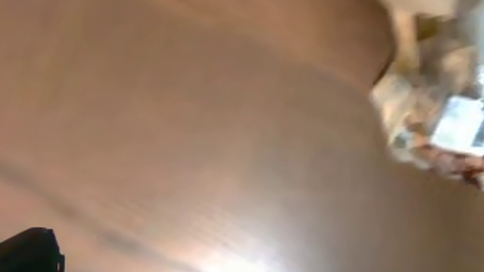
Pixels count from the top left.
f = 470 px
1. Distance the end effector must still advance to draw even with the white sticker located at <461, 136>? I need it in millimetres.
Roughly 234 mm.
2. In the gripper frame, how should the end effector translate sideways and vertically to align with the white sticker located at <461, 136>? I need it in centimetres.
13.5 cm to the right, then 11.6 cm down.
